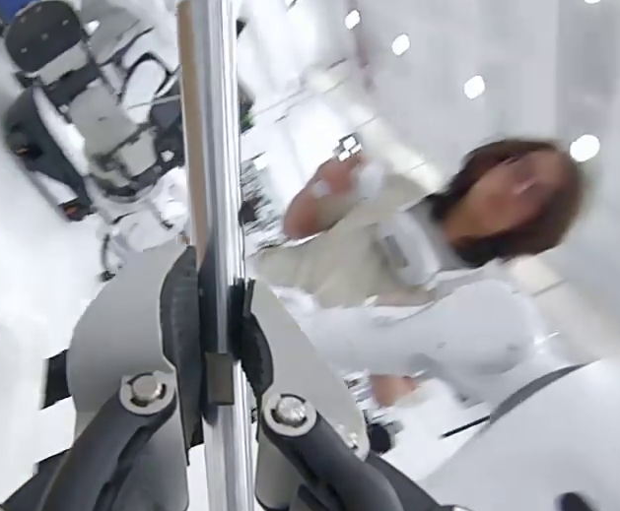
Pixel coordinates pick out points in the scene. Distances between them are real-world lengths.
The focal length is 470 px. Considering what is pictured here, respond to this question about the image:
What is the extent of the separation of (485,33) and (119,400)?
213.10 inches

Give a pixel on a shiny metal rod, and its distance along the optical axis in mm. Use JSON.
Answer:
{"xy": [209, 157], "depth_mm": 114}

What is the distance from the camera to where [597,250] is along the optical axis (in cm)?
484.0

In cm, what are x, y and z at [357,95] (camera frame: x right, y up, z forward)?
(60.6, 210.4, 661.6)

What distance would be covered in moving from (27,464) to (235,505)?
0.405 metres

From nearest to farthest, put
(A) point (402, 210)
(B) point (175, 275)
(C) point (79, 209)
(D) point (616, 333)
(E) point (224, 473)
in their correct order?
(B) point (175, 275), (E) point (224, 473), (A) point (402, 210), (C) point (79, 209), (D) point (616, 333)

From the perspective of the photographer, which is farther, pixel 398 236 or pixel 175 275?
pixel 398 236

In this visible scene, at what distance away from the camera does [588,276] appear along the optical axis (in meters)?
5.074

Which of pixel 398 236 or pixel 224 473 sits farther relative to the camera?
pixel 398 236

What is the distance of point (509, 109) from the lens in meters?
5.000

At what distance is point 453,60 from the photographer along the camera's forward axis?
5346mm

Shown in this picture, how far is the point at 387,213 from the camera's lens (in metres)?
1.069

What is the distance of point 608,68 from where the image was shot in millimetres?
3906

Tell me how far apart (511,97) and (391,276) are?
452.3 cm

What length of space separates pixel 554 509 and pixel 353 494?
38.6cm

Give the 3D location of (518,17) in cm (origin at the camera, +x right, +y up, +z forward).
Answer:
(172.7, 198.7, 437.8)

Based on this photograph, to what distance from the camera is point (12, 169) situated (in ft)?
6.864

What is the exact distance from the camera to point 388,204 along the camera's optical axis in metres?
1.083
